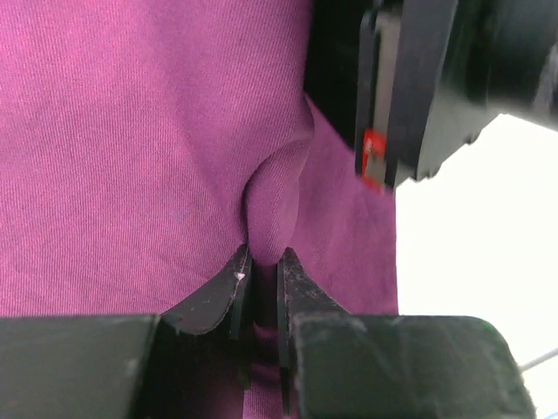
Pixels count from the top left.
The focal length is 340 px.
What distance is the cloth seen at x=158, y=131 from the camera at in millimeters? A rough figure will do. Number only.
132
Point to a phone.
Not in view.
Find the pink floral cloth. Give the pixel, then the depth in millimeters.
Not in view.
